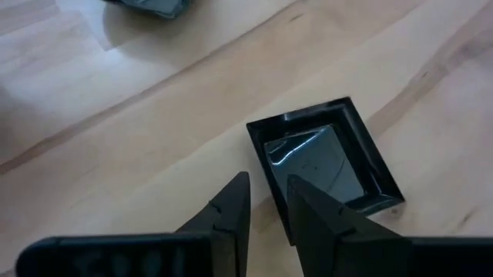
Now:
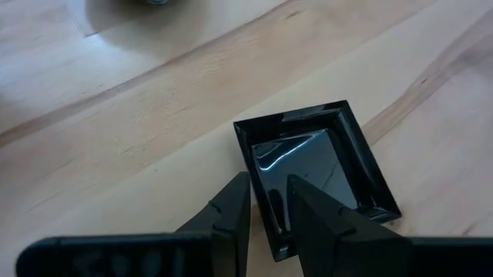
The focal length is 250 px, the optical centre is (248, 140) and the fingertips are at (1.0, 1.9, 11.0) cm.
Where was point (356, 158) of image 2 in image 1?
[361, 151]
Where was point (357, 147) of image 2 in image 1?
[361, 140]
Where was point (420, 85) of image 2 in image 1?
[420, 79]
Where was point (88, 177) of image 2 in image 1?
[116, 178]
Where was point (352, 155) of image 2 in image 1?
[357, 148]
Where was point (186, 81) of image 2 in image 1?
[198, 87]
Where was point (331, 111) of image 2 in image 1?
[336, 108]
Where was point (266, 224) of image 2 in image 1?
[281, 214]
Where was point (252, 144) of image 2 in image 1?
[264, 141]
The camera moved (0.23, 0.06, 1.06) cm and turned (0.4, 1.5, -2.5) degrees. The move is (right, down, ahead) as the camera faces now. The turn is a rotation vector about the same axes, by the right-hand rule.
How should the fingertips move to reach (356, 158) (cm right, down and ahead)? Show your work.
Same point in image 1: (361, 151)
Lens distortion: small
With the camera's turn undone = (361, 151) rotated by (-0.4, -1.5, 2.5) degrees = (353, 157)
Disparity in x = 353 − 356 = -3 px, too small to triangulate
Depth ≈ 12.3 cm
Right of the camera = (x − centre x) × depth / focal length = (356 − 248) × 12.3 / 250 = 5.3 cm
Down from the camera = (y − centre y) × depth / focal length = (158 − 140) × 12.3 / 250 = 0.9 cm
Offset = (right, down, depth) − fingertips = (5.3, 0.9, 12.3) − (1.0, 1.9, 11.0) = (4.3, -1.0, 1.3) cm
Between the fingers? no
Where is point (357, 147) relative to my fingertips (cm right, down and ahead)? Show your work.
Same point in image 1: (361, 140)
Lens distortion: small
With the camera's turn undone = (361, 140) rotated by (-0.4, -1.5, 2.5) degrees = (353, 146)
Disparity in x = 353 − 357 = -4 px, too small to triangulate
Depth ≈ 12.3 cm
Right of the camera = (x − centre x) × depth / focal length = (357 − 248) × 12.3 / 250 = 5.4 cm
Down from the camera = (y − centre y) × depth / focal length = (147 − 140) × 12.3 / 250 = 0.3 cm
Offset = (right, down, depth) − fingertips = (5.4, 0.3, 12.3) − (1.0, 1.9, 11.0) = (4.4, -1.6, 1.3) cm
Between the fingers? no
